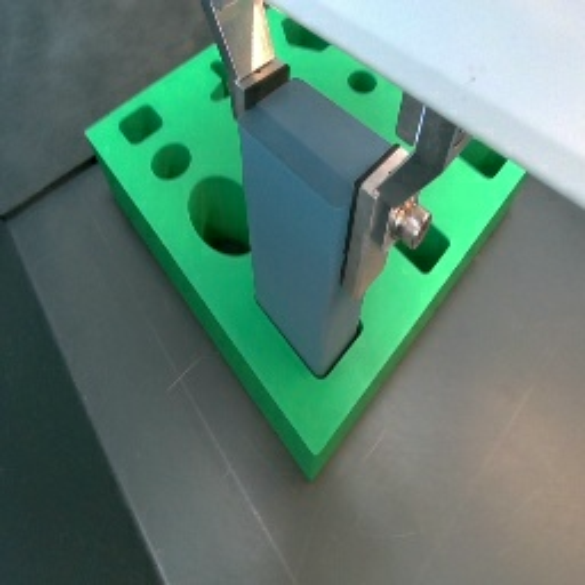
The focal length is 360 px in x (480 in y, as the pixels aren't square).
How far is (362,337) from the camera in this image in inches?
7.36

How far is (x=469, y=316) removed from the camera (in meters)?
0.25

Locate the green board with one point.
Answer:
[346,407]

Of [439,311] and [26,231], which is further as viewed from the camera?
[26,231]

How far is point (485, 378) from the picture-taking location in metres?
0.23

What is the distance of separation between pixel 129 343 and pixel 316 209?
0.18 meters

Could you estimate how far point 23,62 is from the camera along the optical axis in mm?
283

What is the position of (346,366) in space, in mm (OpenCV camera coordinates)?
(30, 27, 181)

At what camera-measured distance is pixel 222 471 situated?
208 millimetres

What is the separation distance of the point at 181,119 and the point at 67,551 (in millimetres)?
208

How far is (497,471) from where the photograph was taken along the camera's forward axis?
0.676 feet

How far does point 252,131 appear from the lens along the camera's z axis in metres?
0.12

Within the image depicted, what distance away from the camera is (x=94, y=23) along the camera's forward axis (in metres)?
0.30

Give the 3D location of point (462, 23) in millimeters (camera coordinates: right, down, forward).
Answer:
(30, -35, 61)

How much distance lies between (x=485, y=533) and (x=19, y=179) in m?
0.38

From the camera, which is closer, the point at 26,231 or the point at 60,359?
the point at 60,359

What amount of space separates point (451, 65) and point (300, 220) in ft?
0.21

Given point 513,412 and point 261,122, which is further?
point 513,412
